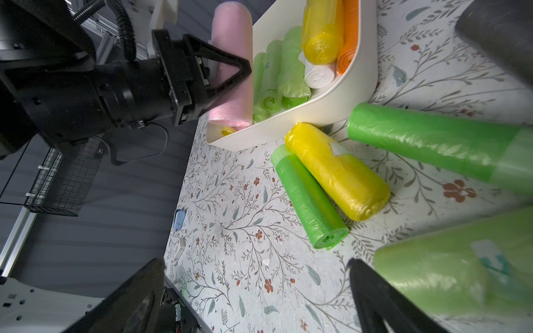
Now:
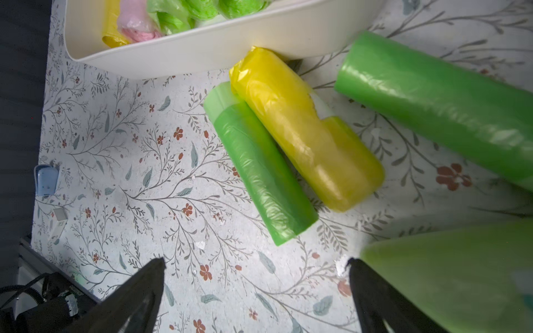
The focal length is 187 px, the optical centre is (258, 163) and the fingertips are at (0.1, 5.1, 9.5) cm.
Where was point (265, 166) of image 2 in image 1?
[305, 191]
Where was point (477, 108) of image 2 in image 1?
[432, 134]
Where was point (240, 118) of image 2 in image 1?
[291, 163]
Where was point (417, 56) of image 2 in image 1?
[392, 111]
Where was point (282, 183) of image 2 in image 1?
[317, 202]
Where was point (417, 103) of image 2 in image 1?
[395, 138]
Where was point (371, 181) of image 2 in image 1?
[370, 191]
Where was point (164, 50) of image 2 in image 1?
[251, 132]
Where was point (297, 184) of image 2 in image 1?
[332, 207]
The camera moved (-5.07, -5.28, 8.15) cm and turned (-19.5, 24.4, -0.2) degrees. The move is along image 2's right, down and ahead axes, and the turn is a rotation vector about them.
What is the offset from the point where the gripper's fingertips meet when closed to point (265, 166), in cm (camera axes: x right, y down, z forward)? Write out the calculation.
In image 1: (305, 191)
Lens distortion: small
With the camera's turn undone = (305, 191) rotated by (19.5, -24.4, 0.2) degrees = (223, 126)
Parallax in x = 223 - 265 = -42 px
Pixels from centre = 223 - 258 = -35 px
Depth = (focal length · move right - pixels from centre · move ahead) / parallax = (187 · (-5.07) - (-35) · 8.15) / (-42) = (-948.09 - (-285.25)) / (-42) = -662.84 / (-42) = 15.8 cm
Right of the camera = (x - centre x) · depth / focal length = (265 - 258) · 15.8 / 187 = 0.6 cm
Down from the camera = (y - centre y) · depth / focal length = (166 - 163) · 15.8 / 187 = 0.3 cm
Offset = (right, down, depth) - fingertips = (0.6, 0.3, 15.8) - (0.1, 5.1, 9.5) = (0.5, -4.8, 6.3) cm
Between the fingers? no
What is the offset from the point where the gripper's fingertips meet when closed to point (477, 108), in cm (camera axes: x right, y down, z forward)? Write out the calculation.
In image 1: (432, 134)
Lens distortion: small
With the camera's turn undone = (432, 134) rotated by (19.5, -24.4, 0.2) degrees = (330, 79)
Parallax in x = 330 - 477 = -147 px
Pixels from centre = 330 - 258 = 72 px
Depth = (focal length · move right - pixels from centre · move ahead) / parallax = (187 · (-5.07) - 72 · 8.15) / (-147) = (-948.09 - 586.8) / (-147) = -1534.89 / (-147) = 10.4 cm
Right of the camera ≈ 12.3 cm
Down from the camera ≈ -2.9 cm
Offset = (right, down, depth) - fingertips = (12.3, -2.9, 10.4) - (0.1, 5.1, 9.5) = (12.2, -8.0, 0.9) cm
Between the fingers? no
